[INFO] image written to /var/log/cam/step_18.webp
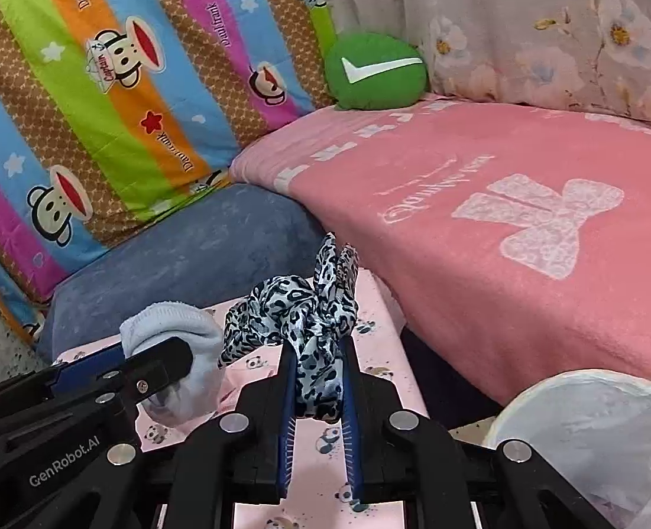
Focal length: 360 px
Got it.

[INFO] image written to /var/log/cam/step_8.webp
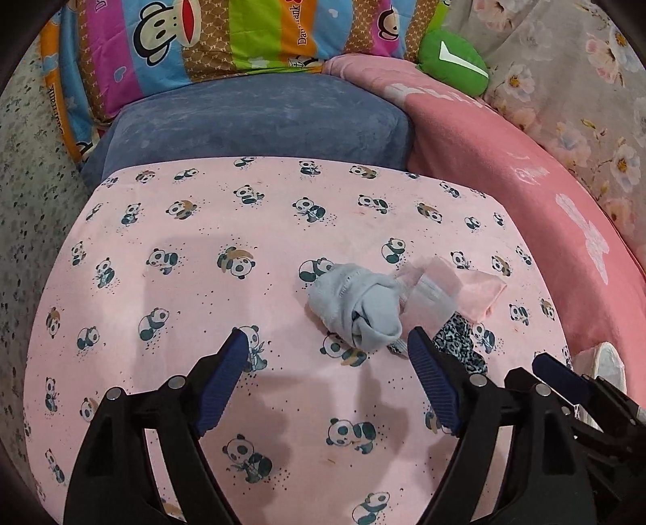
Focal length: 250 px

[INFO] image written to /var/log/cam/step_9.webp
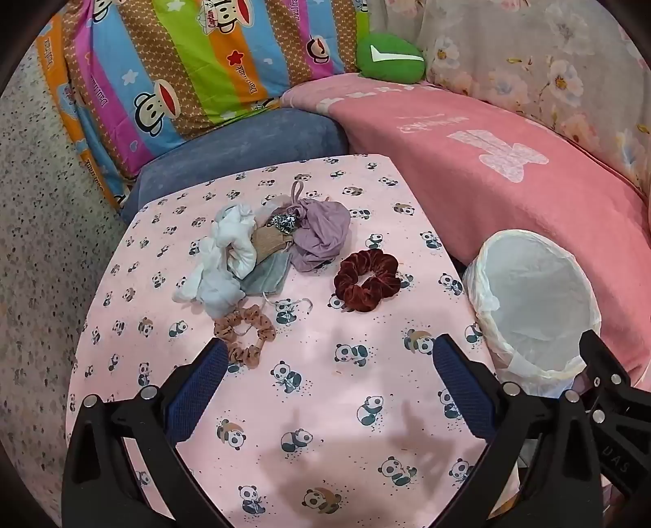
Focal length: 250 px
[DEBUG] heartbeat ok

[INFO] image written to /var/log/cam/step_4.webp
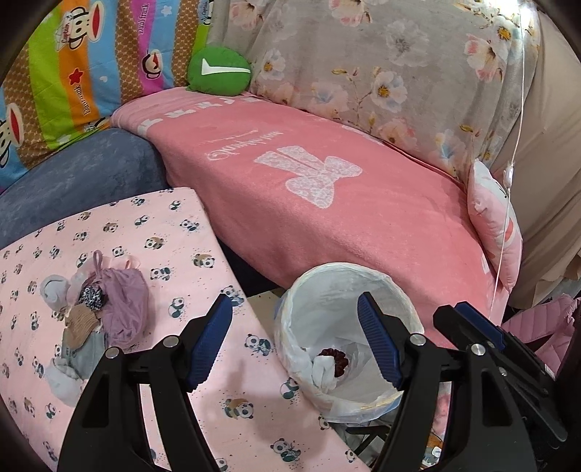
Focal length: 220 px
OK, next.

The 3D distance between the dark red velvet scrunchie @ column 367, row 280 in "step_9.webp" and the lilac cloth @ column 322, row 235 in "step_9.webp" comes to three inches.
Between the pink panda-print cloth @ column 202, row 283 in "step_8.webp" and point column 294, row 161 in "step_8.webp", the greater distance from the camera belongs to point column 294, row 161 in "step_8.webp".
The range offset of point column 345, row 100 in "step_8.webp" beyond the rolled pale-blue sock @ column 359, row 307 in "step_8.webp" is fourteen inches.
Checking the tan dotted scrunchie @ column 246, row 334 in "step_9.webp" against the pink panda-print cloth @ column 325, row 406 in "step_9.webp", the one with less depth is the pink panda-print cloth.
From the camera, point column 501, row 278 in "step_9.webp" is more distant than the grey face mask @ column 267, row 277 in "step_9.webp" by three inches.
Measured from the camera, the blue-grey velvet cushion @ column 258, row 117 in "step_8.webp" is fifteen inches away.
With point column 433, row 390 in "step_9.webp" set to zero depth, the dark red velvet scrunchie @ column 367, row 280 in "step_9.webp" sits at three inches.
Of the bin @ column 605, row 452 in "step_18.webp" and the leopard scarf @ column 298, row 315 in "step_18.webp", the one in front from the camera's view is the leopard scarf.
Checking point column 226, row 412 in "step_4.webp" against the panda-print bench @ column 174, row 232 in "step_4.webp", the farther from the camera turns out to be the panda-print bench @ column 174, row 232 in "step_4.webp".
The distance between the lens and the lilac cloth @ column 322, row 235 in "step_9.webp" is twelve inches.
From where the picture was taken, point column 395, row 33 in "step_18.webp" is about forty-three inches away.
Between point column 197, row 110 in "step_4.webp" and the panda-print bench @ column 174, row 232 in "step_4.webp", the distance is twenty-four inches.
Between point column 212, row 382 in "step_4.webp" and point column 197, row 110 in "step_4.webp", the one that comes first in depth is point column 212, row 382 in "step_4.webp".
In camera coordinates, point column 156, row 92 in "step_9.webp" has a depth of twenty-three inches.
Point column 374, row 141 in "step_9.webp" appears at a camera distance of twenty-four inches.
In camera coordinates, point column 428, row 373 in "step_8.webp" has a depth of four inches.
